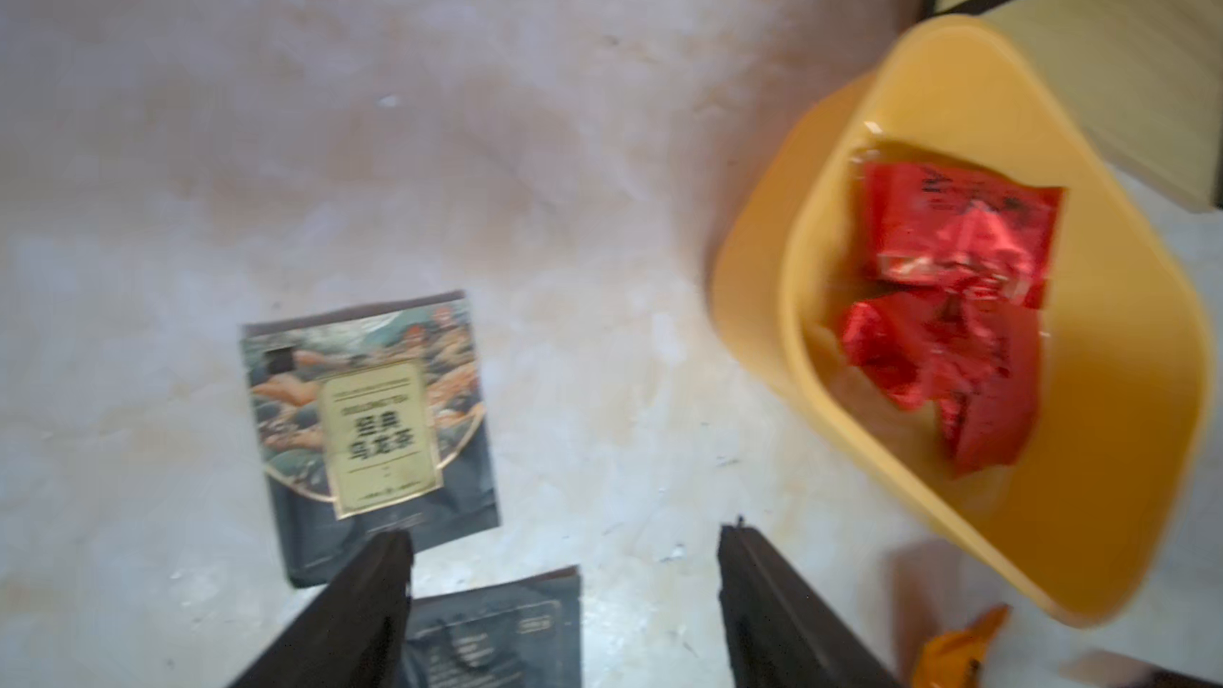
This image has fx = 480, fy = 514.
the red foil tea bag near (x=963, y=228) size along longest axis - 89 mm
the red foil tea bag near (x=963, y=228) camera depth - 228 mm
